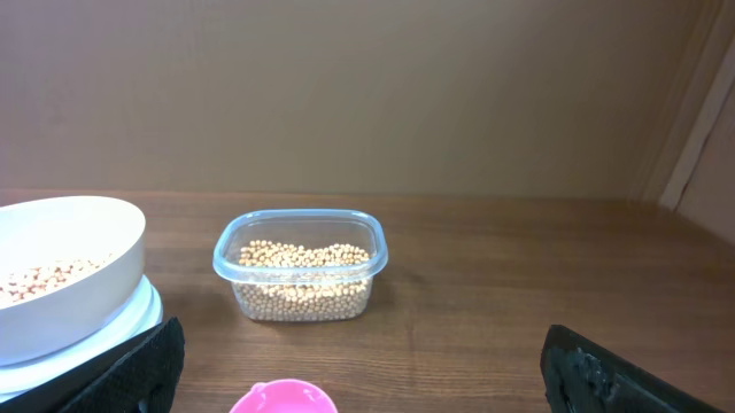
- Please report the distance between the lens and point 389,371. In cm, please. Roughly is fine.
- 31 cm
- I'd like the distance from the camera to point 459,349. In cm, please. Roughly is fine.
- 33 cm
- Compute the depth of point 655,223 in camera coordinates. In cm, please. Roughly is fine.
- 57 cm
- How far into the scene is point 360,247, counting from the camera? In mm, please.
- 410 mm
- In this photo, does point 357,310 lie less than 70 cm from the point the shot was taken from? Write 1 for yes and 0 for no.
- 1
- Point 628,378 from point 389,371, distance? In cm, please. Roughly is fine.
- 27 cm
